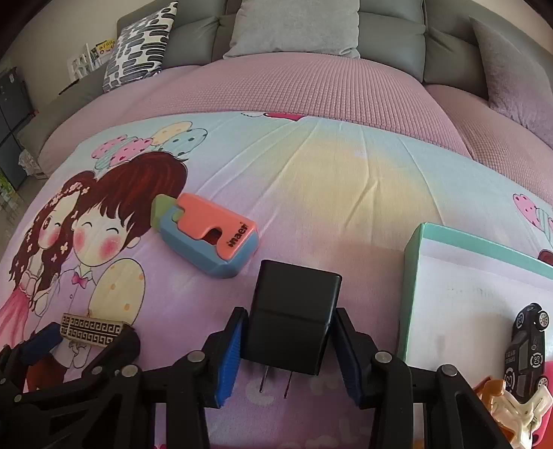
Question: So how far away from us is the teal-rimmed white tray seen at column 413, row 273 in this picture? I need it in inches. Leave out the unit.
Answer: 4.0

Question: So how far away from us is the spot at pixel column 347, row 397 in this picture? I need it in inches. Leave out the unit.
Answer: 3.6

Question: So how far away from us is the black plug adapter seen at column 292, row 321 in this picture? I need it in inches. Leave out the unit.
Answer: 3.9

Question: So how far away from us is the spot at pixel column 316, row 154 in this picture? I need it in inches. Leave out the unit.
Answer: 8.0

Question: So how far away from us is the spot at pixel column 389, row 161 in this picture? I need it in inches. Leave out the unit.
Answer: 7.7

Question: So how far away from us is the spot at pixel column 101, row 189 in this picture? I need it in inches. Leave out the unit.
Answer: 8.2

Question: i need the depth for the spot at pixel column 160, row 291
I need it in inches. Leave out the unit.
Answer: 5.4

